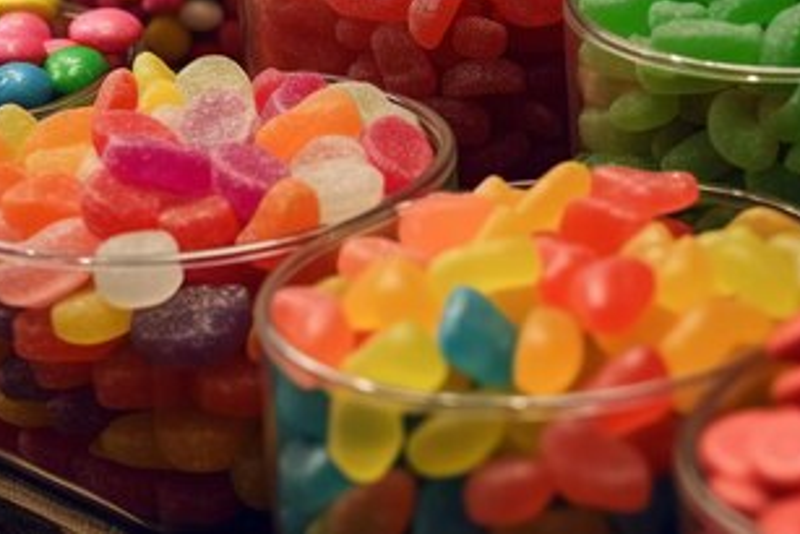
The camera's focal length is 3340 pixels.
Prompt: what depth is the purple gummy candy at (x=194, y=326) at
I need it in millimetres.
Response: 930

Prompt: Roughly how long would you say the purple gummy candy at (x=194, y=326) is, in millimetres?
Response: 33

